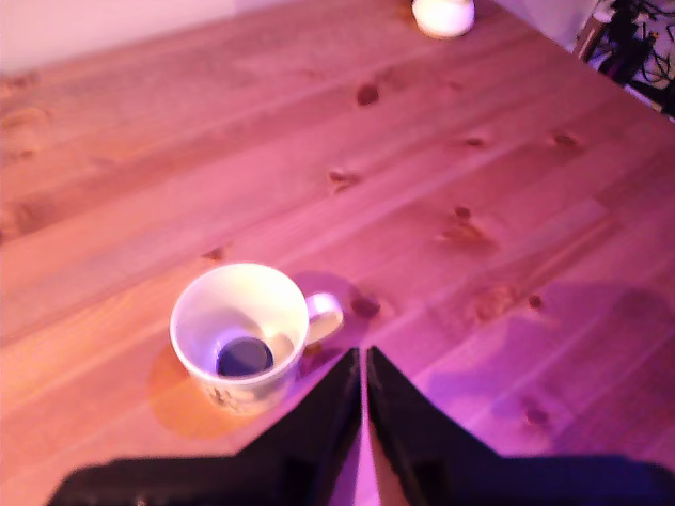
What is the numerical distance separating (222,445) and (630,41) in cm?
155.7

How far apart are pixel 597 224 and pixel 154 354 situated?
42.4 cm

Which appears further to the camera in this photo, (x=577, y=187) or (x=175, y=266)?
(x=577, y=187)

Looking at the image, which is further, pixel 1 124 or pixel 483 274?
pixel 1 124

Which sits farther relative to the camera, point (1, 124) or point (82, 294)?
point (1, 124)

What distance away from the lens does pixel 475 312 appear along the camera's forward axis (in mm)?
408

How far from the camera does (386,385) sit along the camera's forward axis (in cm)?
10.2

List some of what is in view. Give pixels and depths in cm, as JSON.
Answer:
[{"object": "mug", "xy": [248, 332], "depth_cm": 37.0}]

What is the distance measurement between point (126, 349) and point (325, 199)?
21.7cm

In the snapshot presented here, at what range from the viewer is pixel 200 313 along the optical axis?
1.074 ft

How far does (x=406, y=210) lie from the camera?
1.530 feet

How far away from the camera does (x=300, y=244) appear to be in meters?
0.43

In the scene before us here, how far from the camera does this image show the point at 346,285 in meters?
0.41

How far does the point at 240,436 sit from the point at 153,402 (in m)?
0.07

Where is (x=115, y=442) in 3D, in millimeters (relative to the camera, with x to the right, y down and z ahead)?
(-147, 126, 323)

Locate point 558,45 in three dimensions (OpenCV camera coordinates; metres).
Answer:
(0.303, -0.286, 0.664)

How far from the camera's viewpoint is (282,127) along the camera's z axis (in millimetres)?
517

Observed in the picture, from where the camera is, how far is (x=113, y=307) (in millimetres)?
379
